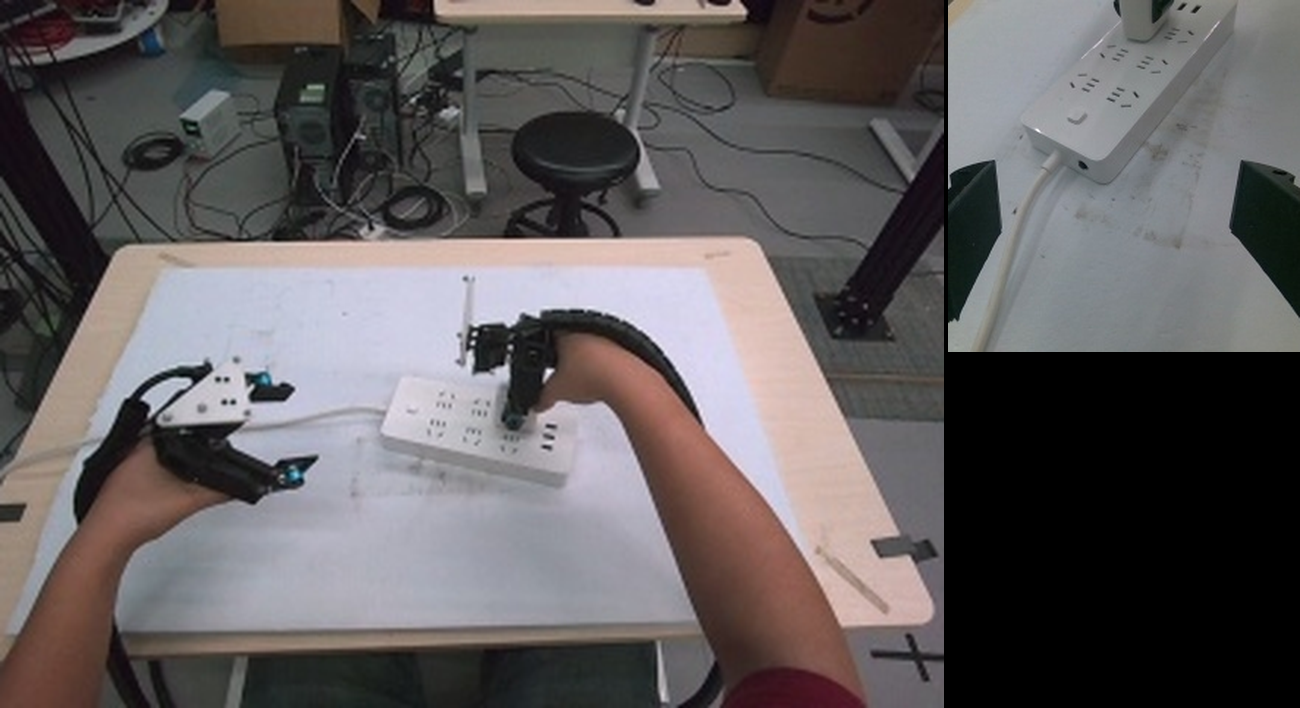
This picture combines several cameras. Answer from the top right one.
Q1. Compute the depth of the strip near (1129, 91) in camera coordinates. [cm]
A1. 24.9 centimetres.

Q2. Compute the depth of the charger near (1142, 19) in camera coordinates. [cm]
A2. 26.7 centimetres.

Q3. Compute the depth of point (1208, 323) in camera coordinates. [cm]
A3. 18.2 centimetres.

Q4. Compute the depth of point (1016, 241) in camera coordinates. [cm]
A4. 21.7 centimetres.

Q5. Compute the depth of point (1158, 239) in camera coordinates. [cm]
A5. 21.1 centimetres.

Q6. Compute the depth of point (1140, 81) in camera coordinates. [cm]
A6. 25.4 centimetres.

